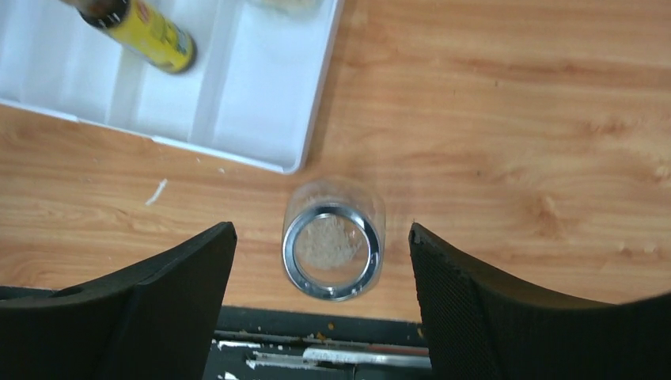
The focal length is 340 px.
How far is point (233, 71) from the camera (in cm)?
33.5
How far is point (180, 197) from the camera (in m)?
0.346
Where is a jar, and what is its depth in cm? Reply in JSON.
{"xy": [336, 241], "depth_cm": 33.0}
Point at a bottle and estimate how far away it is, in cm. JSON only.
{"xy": [129, 20], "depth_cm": 23.9}
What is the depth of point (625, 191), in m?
0.324
